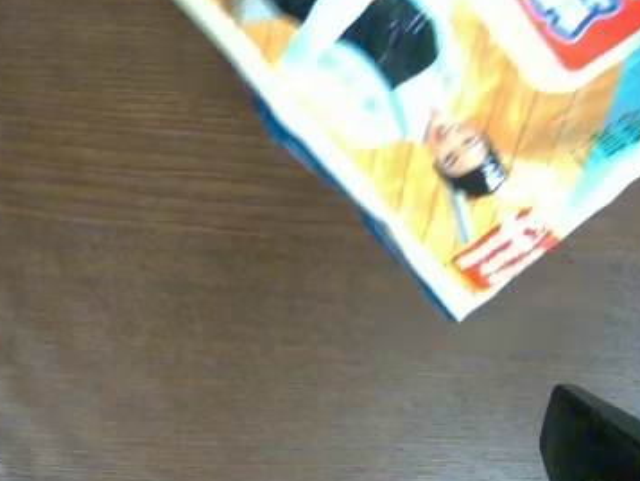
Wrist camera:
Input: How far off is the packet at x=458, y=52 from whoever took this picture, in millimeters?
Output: ~157mm
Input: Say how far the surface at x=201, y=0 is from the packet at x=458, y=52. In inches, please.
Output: ~2.8in
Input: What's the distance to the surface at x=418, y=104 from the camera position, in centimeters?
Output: ~16.2cm
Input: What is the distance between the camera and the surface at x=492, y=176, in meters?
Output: ~0.170m
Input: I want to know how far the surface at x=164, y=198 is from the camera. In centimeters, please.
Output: ~26.2cm
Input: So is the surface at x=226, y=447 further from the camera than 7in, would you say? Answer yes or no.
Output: yes
